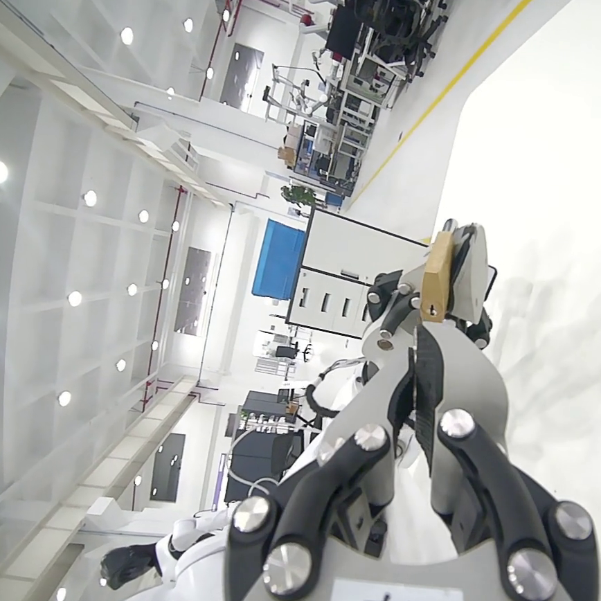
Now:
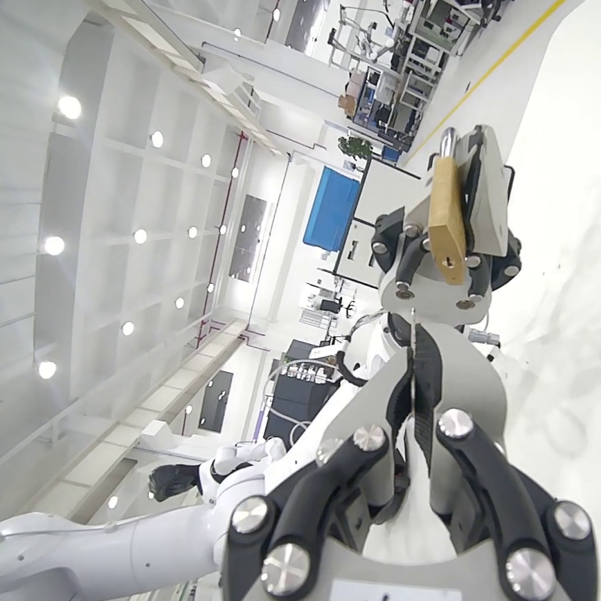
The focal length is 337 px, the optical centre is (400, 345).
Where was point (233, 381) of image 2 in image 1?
[186, 443]
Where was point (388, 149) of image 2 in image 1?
[331, 195]
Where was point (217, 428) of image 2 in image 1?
[171, 498]
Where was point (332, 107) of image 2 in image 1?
[272, 159]
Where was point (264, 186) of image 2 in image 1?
[207, 237]
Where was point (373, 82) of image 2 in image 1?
[311, 134]
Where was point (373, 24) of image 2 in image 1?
[306, 81]
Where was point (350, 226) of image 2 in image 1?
[298, 274]
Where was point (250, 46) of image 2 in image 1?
[184, 104]
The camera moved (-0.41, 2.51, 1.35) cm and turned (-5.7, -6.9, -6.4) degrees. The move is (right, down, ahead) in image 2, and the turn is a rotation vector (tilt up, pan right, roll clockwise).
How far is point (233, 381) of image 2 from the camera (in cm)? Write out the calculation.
Match in image 1: (186, 443)
Lens distortion: too large to triangulate
Estimated depth: about 543.4 cm
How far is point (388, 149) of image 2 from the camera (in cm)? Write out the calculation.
Match in image 1: (331, 195)
Lens distortion: small
Corrected for the turn = (331, 195) rotated by (5.7, 6.9, 6.4) degrees = (390, 151)
Disparity in x = 390 - 388 = 2 px, too small to triangulate
Estimated depth: about 466.6 cm
